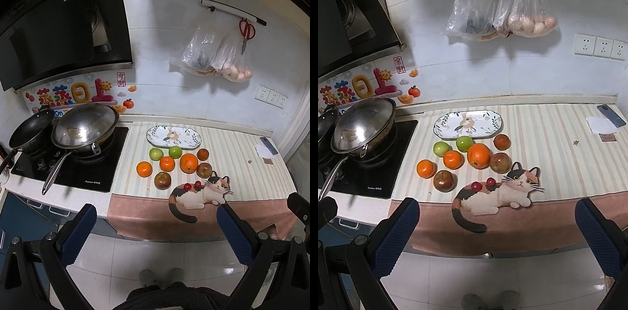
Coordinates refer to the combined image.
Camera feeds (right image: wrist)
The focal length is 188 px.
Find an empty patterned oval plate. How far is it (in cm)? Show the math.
Location: (440, 123)
Endpoints: (433, 128), (503, 123)
Span in pixels = √((503 − 433)² + (128 − 123)²) = 70 px
Actual span ≈ 28.5 cm
Distance = focal length × actual span / span in pixels = 188 × 28.5 / 70 = 76.5 cm
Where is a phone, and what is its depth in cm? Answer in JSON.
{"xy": [611, 115], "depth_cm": 76.2}
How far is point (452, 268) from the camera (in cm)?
102.0
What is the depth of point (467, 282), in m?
0.958
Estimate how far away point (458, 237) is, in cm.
49.2
